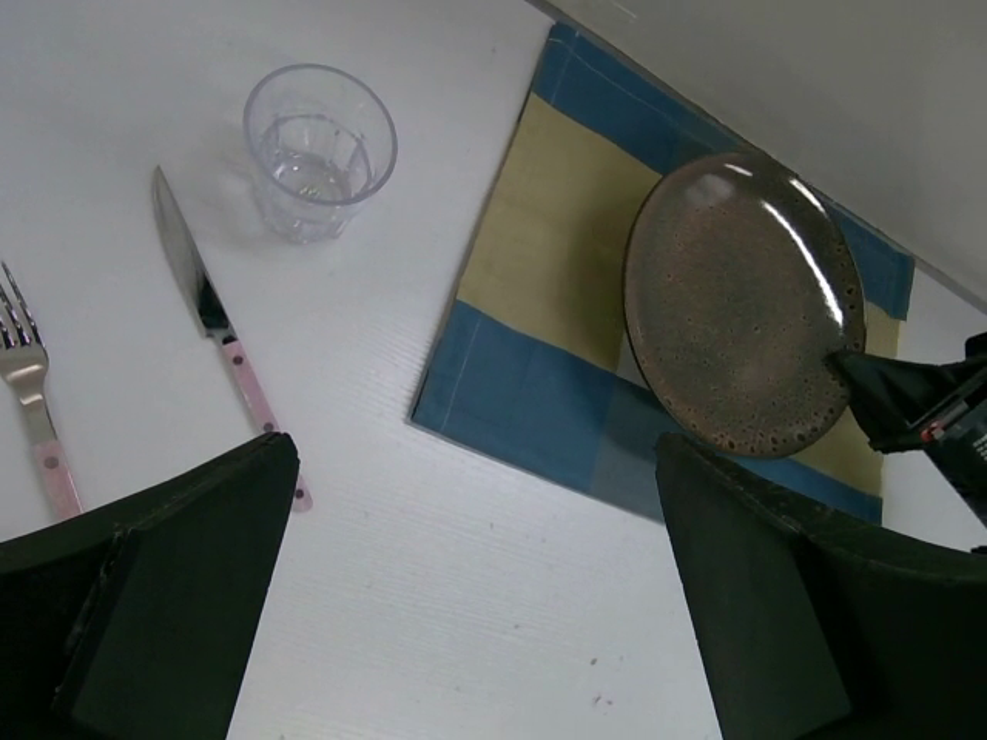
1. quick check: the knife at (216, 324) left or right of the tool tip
Left
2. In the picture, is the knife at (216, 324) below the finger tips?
No
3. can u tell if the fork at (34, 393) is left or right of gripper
Left
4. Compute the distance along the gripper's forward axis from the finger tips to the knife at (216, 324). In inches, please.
Approx. 7.2 inches
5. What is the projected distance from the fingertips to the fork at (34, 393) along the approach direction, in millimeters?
Approx. 124 millimeters
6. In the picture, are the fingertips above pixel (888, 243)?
No
